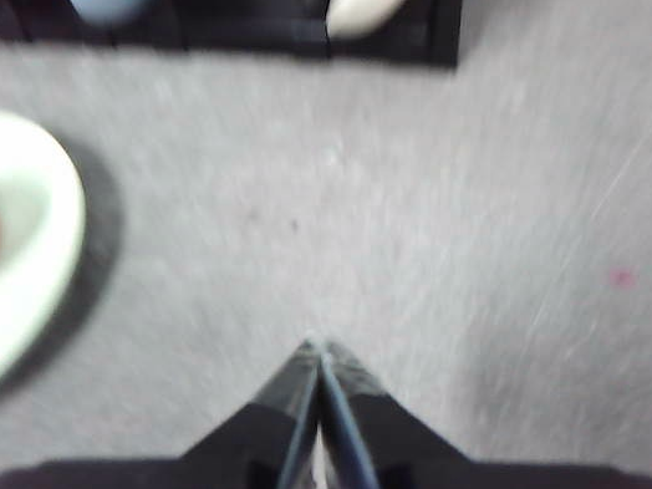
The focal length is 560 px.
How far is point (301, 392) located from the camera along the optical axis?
0.101 meters

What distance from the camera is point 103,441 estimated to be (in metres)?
0.260

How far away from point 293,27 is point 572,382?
0.253 m

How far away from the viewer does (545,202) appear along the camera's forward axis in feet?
0.935

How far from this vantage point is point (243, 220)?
0.309m

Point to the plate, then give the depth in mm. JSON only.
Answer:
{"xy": [31, 259], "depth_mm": 318}

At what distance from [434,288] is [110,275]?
0.568 ft

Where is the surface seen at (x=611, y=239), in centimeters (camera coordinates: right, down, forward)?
(13.6, -0.2, 26.9)

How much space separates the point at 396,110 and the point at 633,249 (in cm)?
14.7

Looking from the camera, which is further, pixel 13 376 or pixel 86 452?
pixel 13 376

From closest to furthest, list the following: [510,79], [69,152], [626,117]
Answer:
[626,117], [510,79], [69,152]

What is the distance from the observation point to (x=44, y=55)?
16.06 inches

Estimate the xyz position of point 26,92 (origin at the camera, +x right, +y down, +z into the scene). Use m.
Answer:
(-0.208, -0.106, 0.391)

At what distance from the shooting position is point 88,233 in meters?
0.322

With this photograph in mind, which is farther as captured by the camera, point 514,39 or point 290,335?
point 514,39

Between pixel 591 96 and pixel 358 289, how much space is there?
170 millimetres

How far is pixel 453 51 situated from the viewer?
0.329 metres

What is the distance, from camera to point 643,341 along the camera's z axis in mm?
244
